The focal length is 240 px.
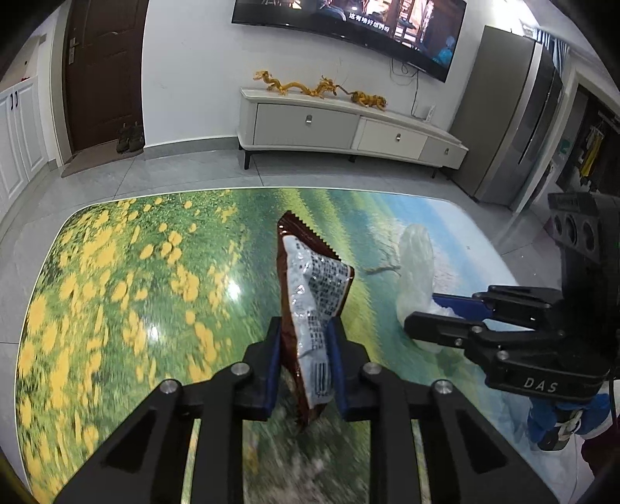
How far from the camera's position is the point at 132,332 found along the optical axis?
0.125 meters

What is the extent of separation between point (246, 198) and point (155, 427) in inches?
8.89

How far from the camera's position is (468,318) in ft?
0.466

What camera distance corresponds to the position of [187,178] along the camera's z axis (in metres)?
1.066

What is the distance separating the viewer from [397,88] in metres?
1.291

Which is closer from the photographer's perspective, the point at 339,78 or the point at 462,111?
the point at 339,78

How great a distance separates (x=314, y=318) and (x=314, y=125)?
1.257m

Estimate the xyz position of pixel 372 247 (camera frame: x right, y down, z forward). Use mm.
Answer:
(64, -14, 225)

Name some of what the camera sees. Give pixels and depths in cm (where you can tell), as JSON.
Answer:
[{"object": "dark door", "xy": [103, 73]}, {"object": "table", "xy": [116, 271], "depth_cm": 15.1}, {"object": "bag", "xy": [417, 267], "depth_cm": 14.7}, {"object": "white TV cabinet", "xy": [348, 128], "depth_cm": 119.2}]

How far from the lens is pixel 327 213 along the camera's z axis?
0.807ft

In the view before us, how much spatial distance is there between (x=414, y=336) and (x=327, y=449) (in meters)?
0.090

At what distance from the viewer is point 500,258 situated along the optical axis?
27.2 cm

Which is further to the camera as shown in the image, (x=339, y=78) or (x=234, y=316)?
(x=339, y=78)

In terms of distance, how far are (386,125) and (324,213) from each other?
4.420 feet

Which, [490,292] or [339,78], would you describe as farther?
[339,78]

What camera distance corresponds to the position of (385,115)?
1208mm

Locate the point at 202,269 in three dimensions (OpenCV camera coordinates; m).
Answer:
(-0.081, 0.007, 0.172)

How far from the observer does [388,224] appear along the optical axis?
25.6 centimetres
